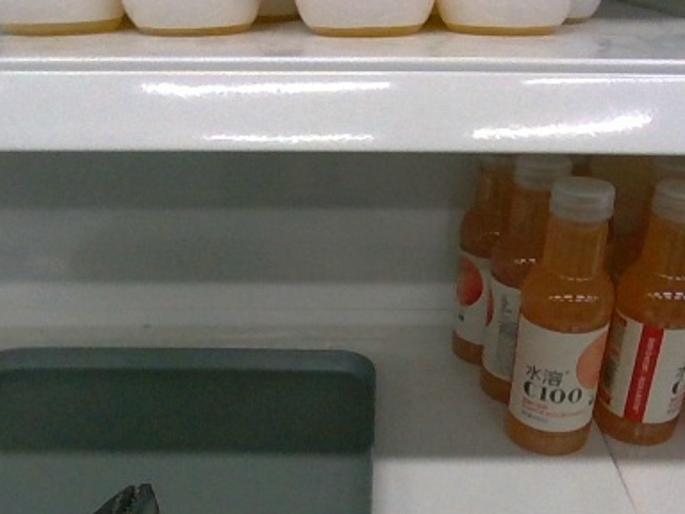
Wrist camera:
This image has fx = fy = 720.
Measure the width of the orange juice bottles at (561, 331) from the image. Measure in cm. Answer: roughly 5.8 centimeters
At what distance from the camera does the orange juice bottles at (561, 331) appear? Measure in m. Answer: Roughly 0.475 meters from the viewpoint.
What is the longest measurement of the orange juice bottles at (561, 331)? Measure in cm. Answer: Maybe 19.8 centimeters.
